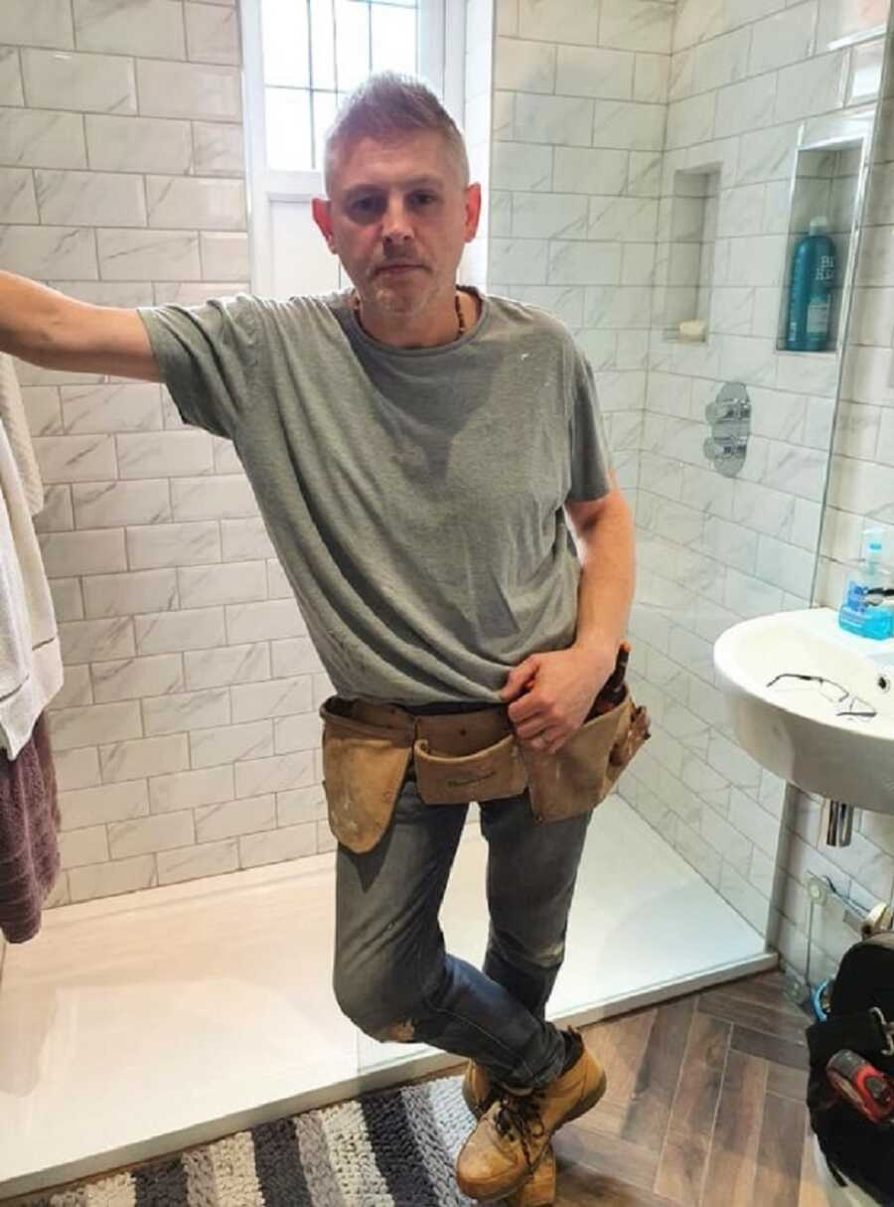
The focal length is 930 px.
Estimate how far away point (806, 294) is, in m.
1.807
